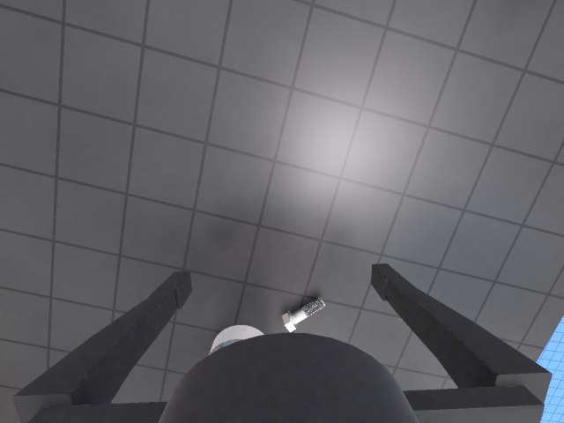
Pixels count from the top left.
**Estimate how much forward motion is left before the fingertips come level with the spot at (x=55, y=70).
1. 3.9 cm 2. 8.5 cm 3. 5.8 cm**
1

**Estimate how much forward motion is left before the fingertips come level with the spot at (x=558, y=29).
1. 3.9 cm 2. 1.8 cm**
1

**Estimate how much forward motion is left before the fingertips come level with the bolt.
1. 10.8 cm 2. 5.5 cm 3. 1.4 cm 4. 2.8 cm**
4

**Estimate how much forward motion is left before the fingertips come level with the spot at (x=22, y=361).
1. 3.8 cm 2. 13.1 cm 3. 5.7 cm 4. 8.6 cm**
1

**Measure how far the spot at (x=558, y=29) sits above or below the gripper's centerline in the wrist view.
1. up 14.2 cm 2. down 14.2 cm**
1

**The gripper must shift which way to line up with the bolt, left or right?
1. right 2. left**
1

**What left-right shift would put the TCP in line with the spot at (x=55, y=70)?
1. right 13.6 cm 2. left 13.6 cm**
2

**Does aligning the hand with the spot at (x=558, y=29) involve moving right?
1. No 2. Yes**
2

